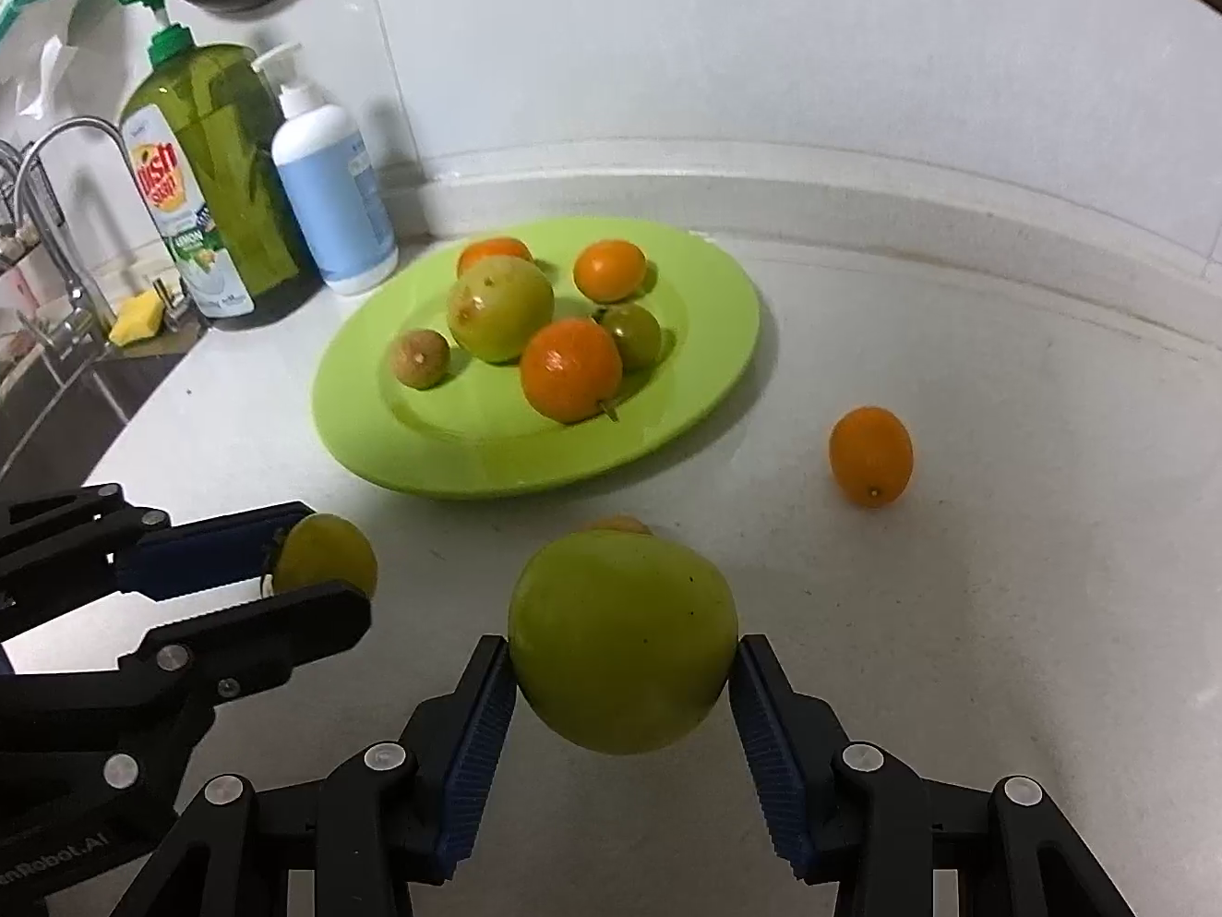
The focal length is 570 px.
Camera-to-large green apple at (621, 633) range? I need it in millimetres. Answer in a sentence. From the lens, the large green apple at (621, 633) is about 98 millimetres away.
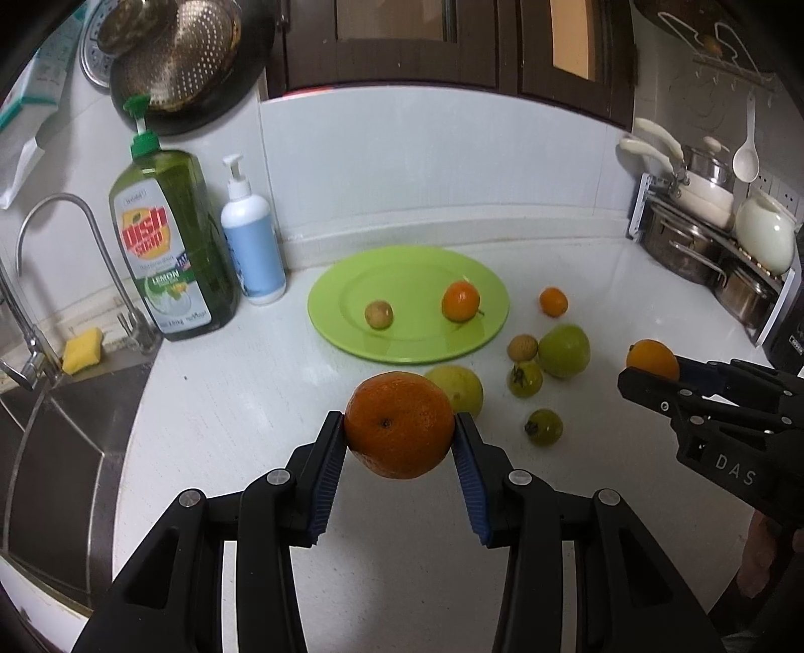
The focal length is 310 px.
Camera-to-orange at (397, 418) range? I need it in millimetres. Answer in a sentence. From the lens, the orange at (397, 418) is about 101 millimetres away.
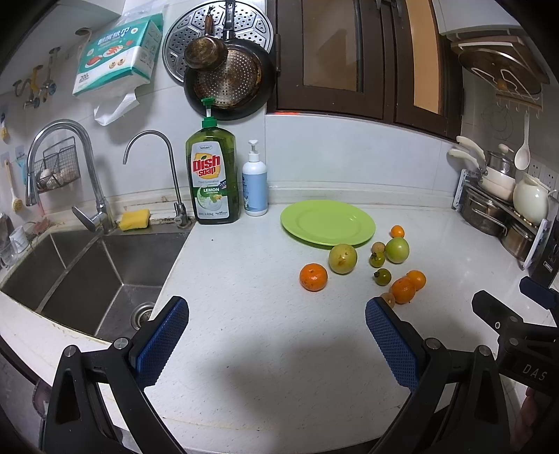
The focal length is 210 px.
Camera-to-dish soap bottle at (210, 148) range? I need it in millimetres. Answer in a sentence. From the lens, the dish soap bottle at (210, 148) is about 401 millimetres away.
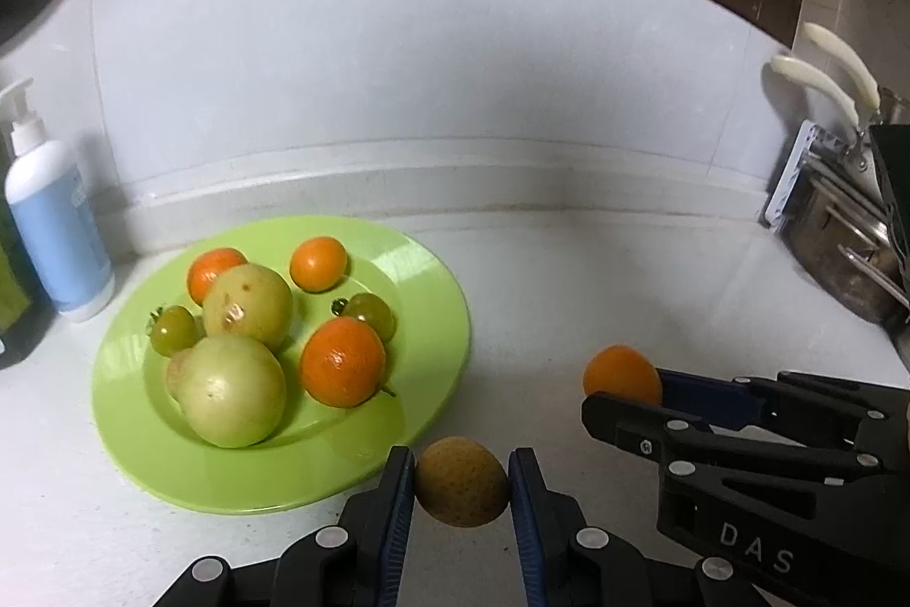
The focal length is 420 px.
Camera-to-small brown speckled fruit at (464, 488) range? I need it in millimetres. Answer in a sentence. From the lens, the small brown speckled fruit at (464, 488) is about 108 millimetres away.
